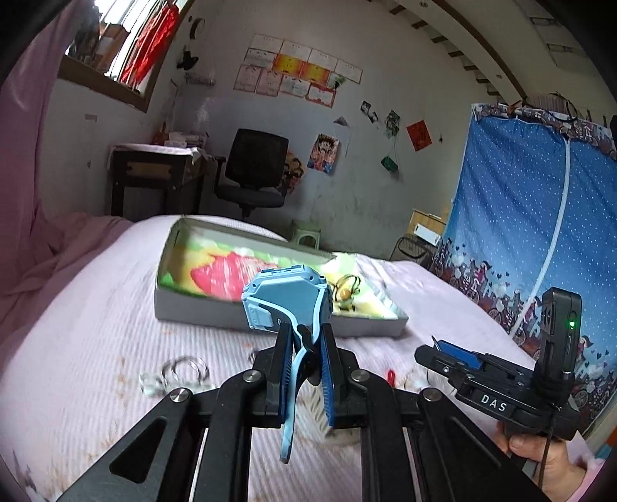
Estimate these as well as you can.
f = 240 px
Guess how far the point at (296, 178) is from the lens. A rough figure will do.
2.2 m
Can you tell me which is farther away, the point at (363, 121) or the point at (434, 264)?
the point at (363, 121)
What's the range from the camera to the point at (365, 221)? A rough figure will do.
2.6 m
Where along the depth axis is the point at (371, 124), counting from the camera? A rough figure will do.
2.1 m
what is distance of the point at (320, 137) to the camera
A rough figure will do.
2.0 m
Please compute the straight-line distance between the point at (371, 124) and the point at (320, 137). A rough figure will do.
0.6 m
